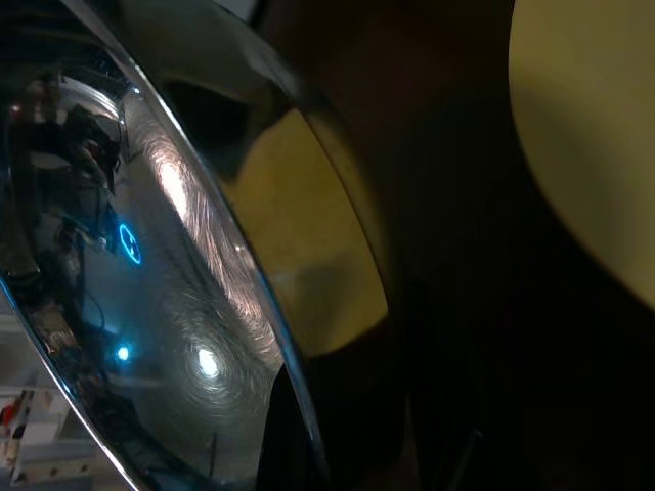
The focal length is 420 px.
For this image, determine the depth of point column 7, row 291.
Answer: 7 in.
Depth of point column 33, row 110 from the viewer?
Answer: 6 in.
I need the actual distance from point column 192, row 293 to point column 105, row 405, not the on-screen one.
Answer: 3 in.
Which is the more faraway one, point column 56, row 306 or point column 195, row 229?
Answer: Point column 56, row 306.
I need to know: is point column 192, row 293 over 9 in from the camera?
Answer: No.
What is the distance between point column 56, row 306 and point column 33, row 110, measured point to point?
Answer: 4 in.
